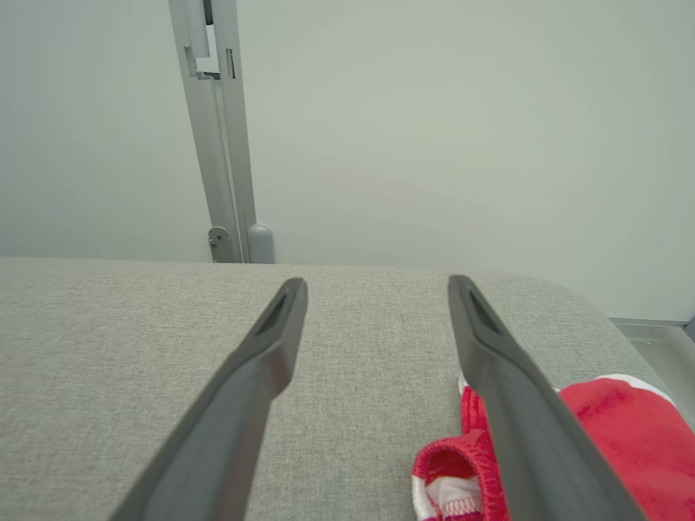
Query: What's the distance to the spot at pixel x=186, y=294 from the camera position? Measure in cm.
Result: 30.2 cm
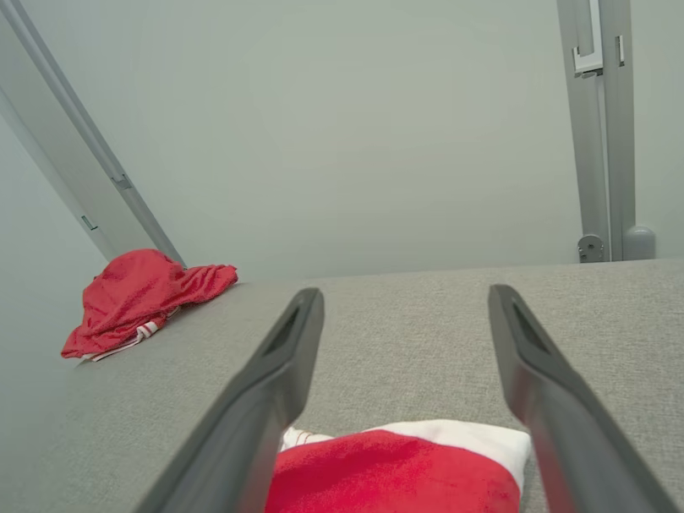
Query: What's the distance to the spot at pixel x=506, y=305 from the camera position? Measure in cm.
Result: 9.7 cm
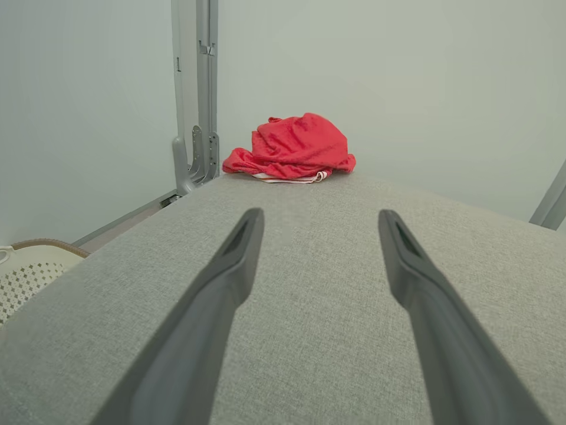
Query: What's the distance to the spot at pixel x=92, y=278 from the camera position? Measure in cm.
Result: 28.2 cm
